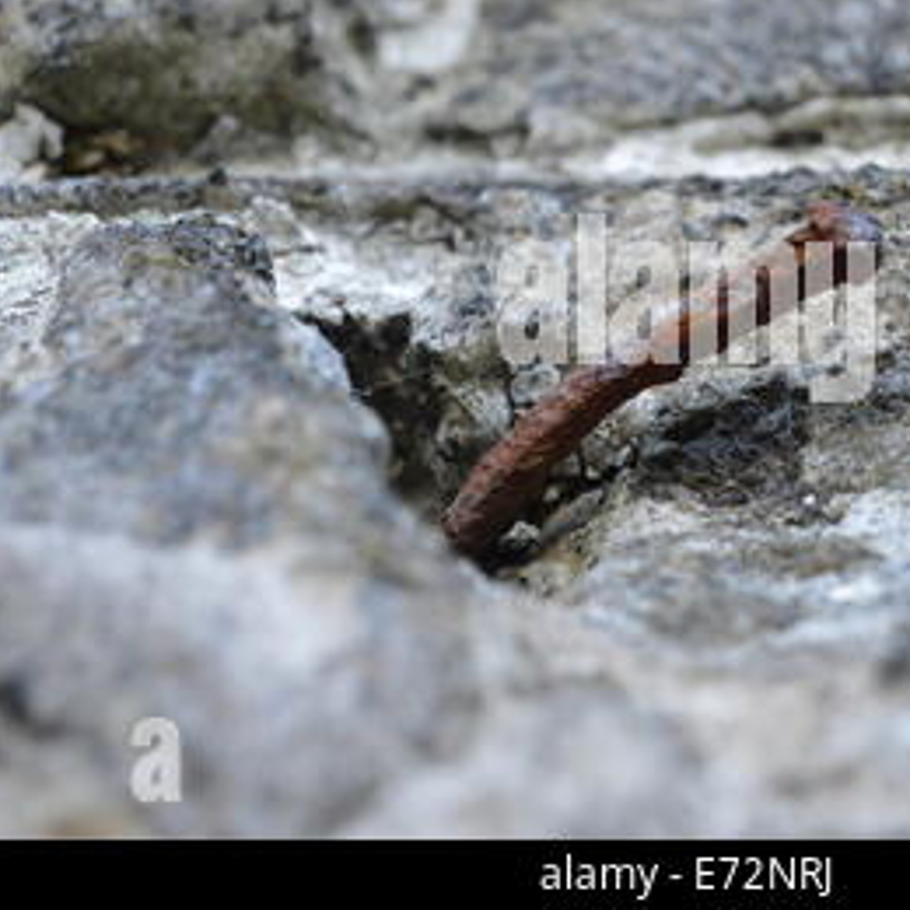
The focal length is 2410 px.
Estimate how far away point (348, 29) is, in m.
0.240
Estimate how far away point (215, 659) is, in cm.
14.8
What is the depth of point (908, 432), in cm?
18.8
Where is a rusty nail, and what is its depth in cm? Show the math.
Pixel: (645, 372)
Edges: (446, 523), (866, 215)
Size in pixels = √((866 - 446)² + (523 - 215)²) = 521 px
Physical size ≈ 4.0 cm
Distance = focal length × physical size / size in pixels = 2410 × 4.0 / 521 = 18.5 cm
